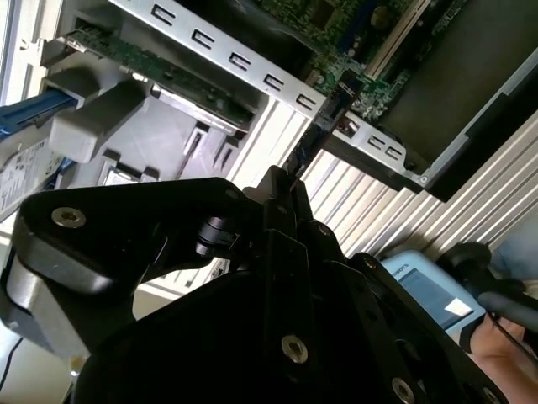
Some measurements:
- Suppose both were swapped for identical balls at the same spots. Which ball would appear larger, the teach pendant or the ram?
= the ram
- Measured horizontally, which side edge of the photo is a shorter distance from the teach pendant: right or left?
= right
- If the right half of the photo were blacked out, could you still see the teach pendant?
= no
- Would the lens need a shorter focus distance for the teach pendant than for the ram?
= no
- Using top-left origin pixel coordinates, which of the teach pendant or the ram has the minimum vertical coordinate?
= the ram
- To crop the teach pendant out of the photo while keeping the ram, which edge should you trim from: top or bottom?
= bottom
